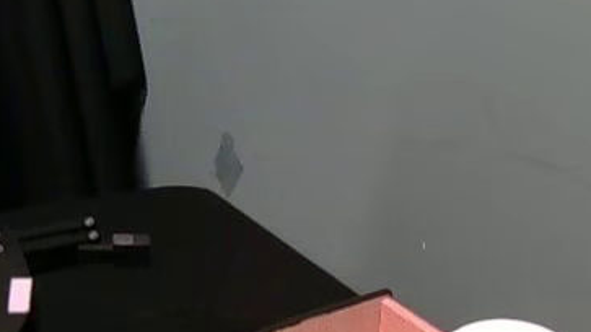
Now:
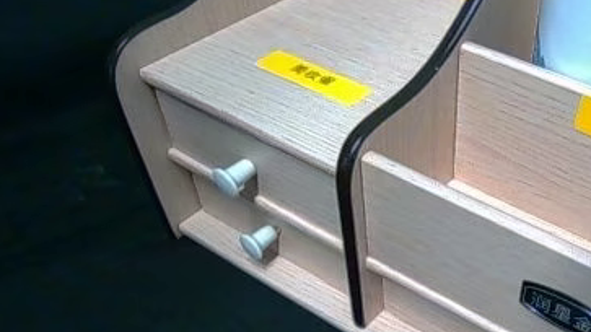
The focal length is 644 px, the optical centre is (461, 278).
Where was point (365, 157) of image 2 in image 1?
out of view
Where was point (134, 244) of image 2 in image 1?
out of view
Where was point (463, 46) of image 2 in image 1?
out of view
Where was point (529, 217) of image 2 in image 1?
out of view
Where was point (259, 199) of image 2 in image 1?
out of view
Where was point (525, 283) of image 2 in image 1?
out of view
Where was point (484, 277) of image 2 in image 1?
out of view
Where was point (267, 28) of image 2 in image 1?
out of view
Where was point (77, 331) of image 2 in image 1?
out of view
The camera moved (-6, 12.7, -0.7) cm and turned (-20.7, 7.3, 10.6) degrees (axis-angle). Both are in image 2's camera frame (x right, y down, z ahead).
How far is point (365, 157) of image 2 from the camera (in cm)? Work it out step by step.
Same point in image 1: out of view, so can't triangulate
Depth by eye ≈ 20.5 cm
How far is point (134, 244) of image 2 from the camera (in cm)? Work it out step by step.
Same point in image 1: out of view, so can't triangulate
Depth by eye ≈ 29.7 cm
